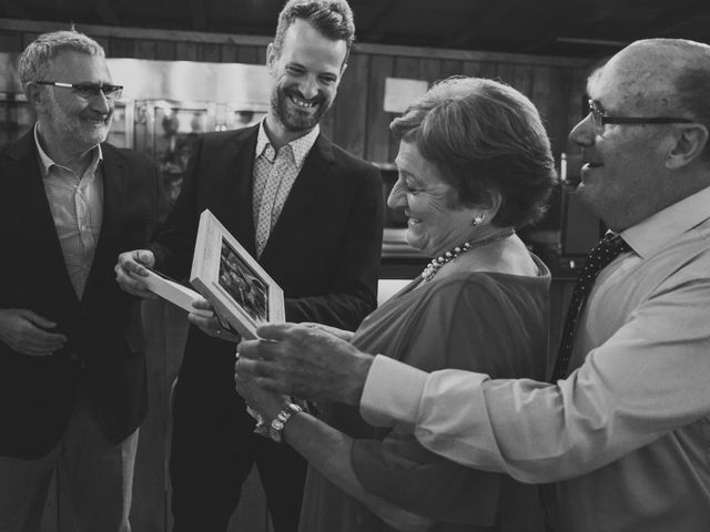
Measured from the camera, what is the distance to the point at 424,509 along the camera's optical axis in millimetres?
1089

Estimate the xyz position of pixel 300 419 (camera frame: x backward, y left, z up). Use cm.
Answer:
(-122, 10, -28)

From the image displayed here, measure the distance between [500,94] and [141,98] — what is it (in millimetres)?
5036

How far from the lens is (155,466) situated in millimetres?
2523

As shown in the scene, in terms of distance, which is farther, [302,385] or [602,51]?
[602,51]

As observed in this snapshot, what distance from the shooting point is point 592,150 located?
113 cm

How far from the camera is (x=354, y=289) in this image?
75.0 inches

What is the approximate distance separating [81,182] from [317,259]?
0.77 meters

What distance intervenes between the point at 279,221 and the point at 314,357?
0.85m

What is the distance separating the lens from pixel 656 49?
1051mm

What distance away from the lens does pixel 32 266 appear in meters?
1.91

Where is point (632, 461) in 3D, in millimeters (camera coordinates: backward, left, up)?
(-1074, -444, -313)

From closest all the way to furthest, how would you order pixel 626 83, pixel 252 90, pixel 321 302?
pixel 626 83 < pixel 321 302 < pixel 252 90

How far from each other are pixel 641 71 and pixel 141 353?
1654 mm

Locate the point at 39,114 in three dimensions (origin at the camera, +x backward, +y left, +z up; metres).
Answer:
(-2.05, 0.96, 0.46)

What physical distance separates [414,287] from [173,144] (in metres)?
4.67

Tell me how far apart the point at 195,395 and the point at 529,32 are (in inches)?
196

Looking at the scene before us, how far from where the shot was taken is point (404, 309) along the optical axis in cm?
117

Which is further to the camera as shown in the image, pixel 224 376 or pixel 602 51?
pixel 602 51

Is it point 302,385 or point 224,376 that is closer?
point 302,385

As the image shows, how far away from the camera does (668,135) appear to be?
3.43 ft

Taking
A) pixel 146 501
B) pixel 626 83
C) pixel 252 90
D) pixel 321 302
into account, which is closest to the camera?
pixel 626 83

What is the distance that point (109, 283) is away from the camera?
200 centimetres
